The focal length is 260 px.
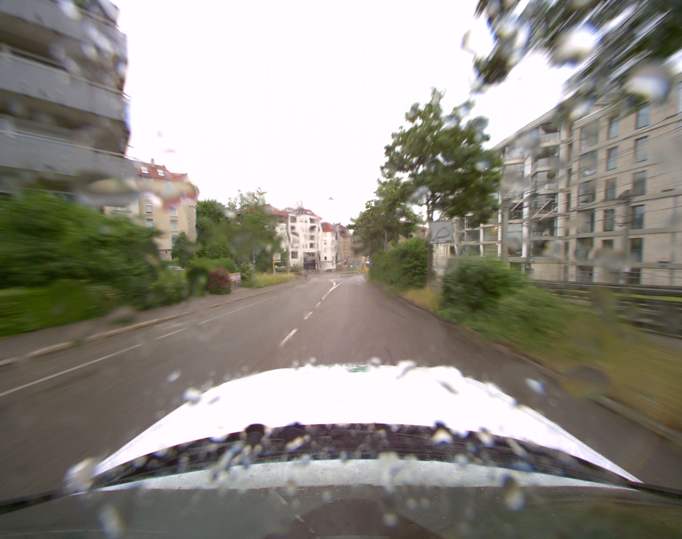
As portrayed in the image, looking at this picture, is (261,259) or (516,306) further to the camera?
(261,259)

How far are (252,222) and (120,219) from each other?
27820mm

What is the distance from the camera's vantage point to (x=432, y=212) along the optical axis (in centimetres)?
1152

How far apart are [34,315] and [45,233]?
2.17 meters

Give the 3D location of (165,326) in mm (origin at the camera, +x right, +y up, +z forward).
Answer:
(-5698, -1815, 8046)

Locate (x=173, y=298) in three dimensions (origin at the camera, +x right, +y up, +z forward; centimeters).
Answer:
(-795, -138, 1176)

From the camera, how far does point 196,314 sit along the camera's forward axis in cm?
1029

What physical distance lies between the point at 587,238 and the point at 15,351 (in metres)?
40.6

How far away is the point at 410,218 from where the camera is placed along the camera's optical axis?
2003cm

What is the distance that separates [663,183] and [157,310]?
36121 mm

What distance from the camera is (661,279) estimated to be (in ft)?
69.1

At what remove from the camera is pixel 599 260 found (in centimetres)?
2529

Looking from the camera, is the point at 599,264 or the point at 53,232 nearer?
the point at 53,232

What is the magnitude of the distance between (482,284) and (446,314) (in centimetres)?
133

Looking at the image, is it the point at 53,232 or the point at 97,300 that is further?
the point at 97,300

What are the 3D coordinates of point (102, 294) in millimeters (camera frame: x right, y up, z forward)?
(-8059, -878, 8455)

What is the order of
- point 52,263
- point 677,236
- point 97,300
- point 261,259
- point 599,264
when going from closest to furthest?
1. point 52,263
2. point 97,300
3. point 677,236
4. point 599,264
5. point 261,259

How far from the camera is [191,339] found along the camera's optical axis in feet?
20.8

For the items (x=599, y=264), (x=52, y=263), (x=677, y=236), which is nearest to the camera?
(x=52, y=263)

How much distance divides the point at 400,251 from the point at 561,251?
28702 millimetres

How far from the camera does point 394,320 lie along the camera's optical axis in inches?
314

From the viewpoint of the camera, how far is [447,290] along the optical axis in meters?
8.74

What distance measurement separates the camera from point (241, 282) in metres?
22.4
